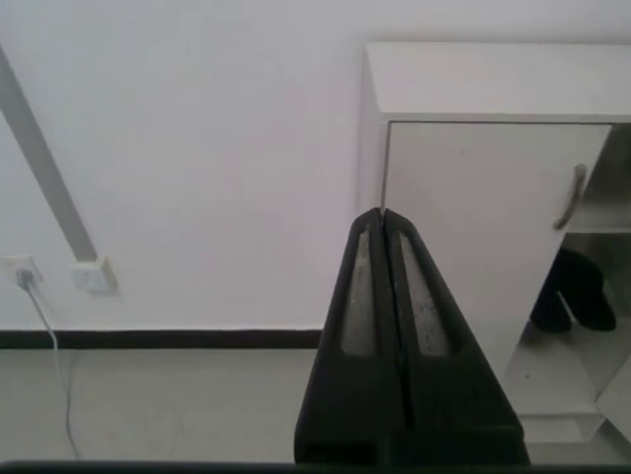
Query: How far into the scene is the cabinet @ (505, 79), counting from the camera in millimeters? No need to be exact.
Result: 484
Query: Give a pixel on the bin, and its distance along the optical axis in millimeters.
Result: not in frame
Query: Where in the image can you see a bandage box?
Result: not found
